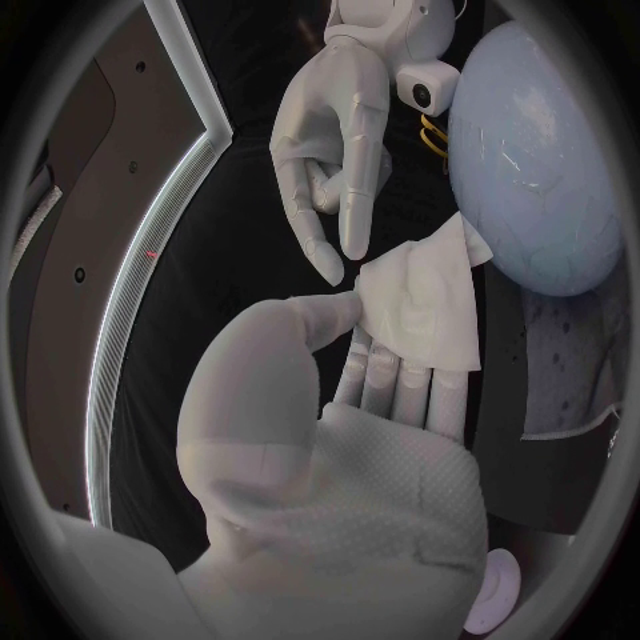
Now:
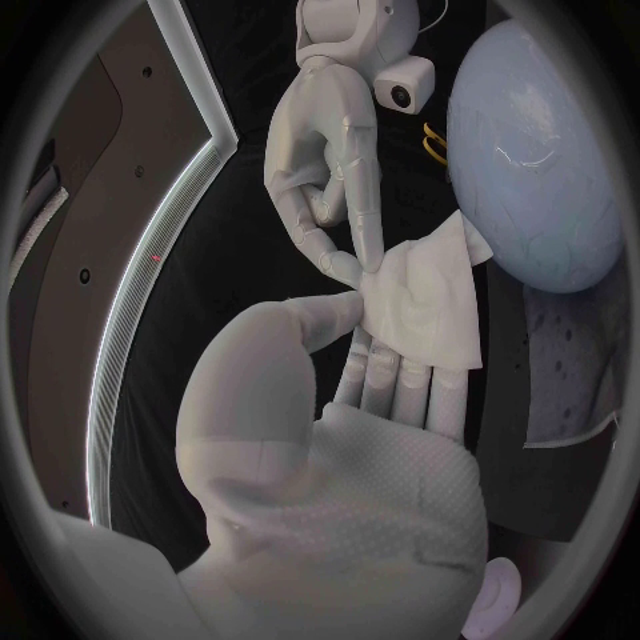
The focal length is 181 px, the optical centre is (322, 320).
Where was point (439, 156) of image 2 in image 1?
[436, 148]
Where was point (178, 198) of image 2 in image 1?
[172, 192]
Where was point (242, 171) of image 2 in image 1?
[236, 164]
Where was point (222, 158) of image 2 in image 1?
[216, 151]
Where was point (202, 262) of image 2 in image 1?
[197, 256]
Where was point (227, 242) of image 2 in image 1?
[222, 235]
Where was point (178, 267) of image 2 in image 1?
[173, 262]
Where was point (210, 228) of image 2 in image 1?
[205, 222]
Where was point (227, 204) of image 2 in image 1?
[222, 198]
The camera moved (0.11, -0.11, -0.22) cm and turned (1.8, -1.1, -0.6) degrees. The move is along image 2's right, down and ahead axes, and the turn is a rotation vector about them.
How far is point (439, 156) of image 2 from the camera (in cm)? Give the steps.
Same point in image 1: (436, 148)
Lens distortion: too large to triangulate
Depth ≈ 23.5 cm
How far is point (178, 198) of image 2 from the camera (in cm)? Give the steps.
Same point in image 1: (172, 192)
Lens distortion: too large to triangulate
Depth ≈ 91.1 cm
